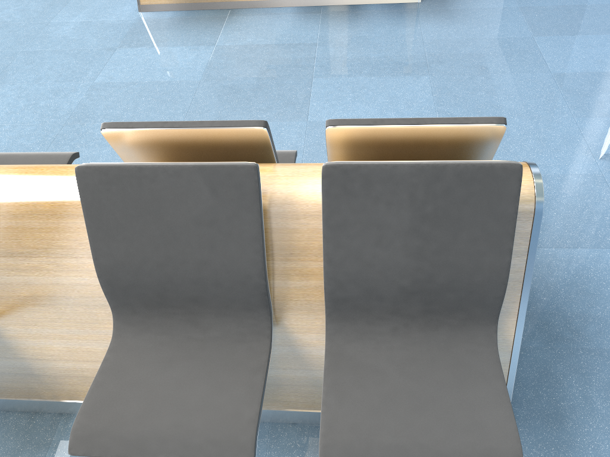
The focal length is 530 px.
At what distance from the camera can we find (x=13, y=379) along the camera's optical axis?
1819 mm

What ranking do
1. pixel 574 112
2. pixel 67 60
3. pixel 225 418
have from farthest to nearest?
1. pixel 67 60
2. pixel 574 112
3. pixel 225 418

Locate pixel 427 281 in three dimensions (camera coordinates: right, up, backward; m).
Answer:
(0.33, -0.14, -1.43)

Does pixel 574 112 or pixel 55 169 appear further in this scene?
pixel 574 112

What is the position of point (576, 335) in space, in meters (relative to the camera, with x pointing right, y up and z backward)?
(1.00, -0.40, -1.95)

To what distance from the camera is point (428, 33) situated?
373 cm

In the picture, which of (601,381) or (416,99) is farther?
(416,99)

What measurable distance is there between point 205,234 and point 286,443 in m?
0.78

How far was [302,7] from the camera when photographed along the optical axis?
13.7ft

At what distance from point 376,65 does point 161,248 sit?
2.45 meters

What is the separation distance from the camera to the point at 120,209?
1.42m

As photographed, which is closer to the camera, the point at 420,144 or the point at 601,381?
the point at 420,144

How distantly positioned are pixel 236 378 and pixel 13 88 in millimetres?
3049

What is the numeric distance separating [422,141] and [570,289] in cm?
106

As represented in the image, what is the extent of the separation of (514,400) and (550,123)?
5.64 feet

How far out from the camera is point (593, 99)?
9.93ft

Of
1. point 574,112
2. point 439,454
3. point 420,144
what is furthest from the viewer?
point 574,112

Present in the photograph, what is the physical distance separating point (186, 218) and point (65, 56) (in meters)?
3.08

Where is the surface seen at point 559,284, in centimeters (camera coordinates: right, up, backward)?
(102, -23, -212)

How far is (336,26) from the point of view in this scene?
391cm

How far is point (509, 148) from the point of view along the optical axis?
109 inches

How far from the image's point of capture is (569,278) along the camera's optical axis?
214 cm

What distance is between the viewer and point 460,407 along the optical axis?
1368 mm
